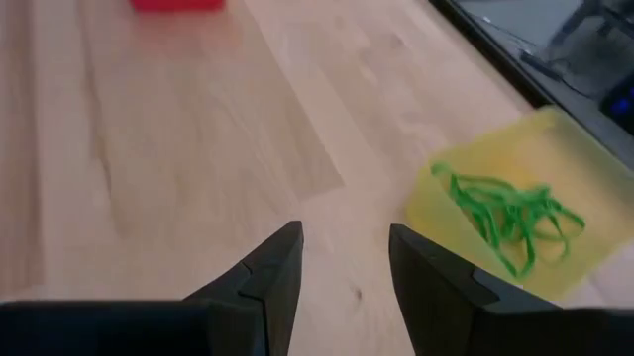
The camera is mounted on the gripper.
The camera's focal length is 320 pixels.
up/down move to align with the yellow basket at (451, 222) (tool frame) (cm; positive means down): 6
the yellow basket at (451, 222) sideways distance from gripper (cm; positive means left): -9
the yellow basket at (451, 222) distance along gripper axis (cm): 12
